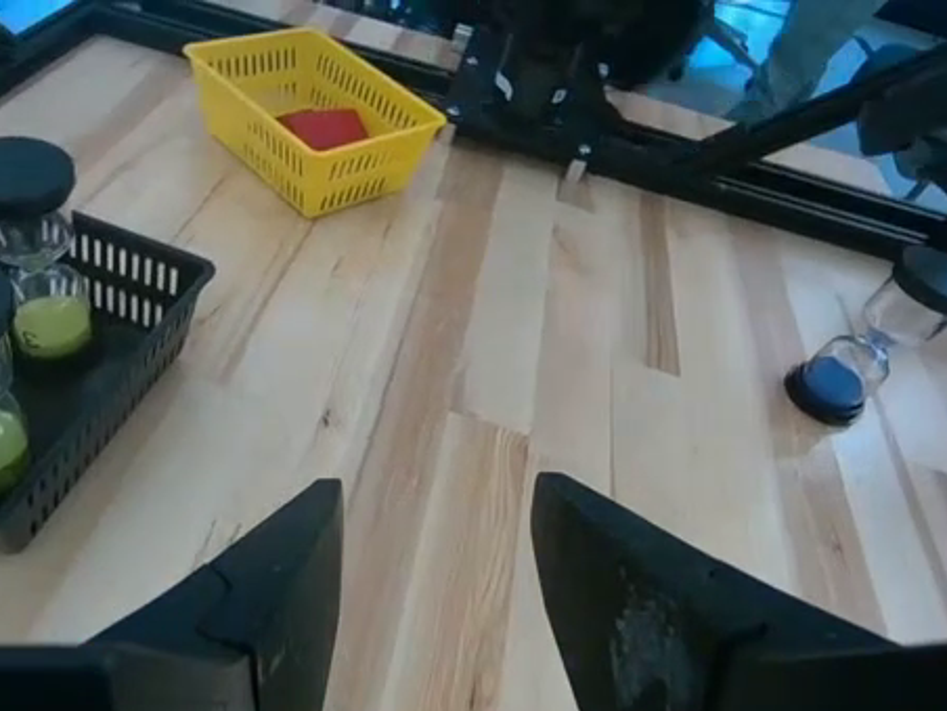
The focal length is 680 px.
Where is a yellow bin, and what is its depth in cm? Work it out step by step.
Pixel: (267, 170)
Edge pixels: (195, 42), (406, 187)
Apparent size = sqrt((406 - 195)^2 + (187 - 42)^2) = 256 px
Physical size: about 17.4 cm
Depth = focal length * physical size / apparent size = 680 * 17.4 / 256 = 46.2 cm
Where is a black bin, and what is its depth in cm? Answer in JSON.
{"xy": [181, 265], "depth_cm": 31.9}
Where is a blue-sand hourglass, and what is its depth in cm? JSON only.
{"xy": [872, 345], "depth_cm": 37.4}
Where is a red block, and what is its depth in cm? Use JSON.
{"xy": [323, 128], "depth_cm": 46.8}
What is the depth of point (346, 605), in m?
0.276
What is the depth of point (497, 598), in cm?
28.9
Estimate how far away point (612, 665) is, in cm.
7.9
